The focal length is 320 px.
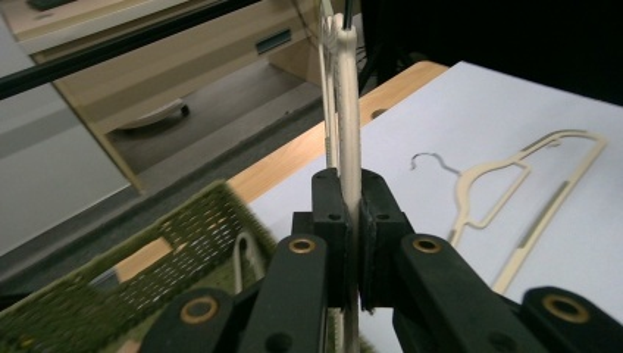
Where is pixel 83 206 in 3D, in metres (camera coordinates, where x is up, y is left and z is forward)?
(-0.132, 0.965, 1.340)

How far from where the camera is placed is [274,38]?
5.207 ft

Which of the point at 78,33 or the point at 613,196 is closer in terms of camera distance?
the point at 613,196

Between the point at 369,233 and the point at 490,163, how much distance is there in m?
0.497

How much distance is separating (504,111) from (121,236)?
140.7 cm

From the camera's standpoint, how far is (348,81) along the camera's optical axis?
3.37 inches

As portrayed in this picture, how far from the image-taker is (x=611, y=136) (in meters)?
0.503

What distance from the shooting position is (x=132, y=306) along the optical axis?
0.376 metres

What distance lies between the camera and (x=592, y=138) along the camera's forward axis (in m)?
0.503

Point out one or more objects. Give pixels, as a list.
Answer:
- lifted hanger (347, 111)

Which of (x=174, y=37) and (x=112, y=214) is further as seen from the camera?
(x=112, y=214)

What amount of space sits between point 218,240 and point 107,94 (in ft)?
3.769

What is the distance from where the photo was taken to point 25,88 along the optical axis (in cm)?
80.8

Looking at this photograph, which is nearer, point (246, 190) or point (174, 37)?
point (246, 190)

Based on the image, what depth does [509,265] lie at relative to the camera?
0.377 metres

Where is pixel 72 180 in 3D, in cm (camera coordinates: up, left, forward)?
(-1.8, 95.5, 126.7)

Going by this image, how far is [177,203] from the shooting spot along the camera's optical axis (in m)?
1.405

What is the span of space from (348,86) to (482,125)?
0.567 meters
